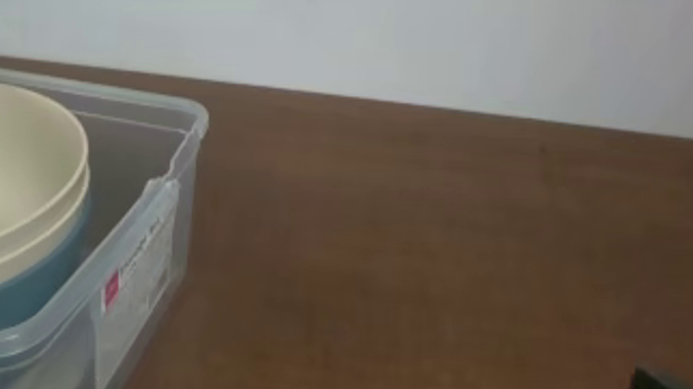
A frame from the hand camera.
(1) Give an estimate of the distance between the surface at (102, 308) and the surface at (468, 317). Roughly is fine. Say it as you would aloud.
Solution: Two hundred fifteen millimetres
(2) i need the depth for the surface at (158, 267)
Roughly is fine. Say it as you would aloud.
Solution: Three hundred fifteen millimetres
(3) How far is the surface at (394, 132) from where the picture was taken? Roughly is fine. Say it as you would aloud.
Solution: Five hundred eighty-two millimetres
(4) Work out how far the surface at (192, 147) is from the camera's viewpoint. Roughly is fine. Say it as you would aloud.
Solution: Three hundred twenty-four millimetres
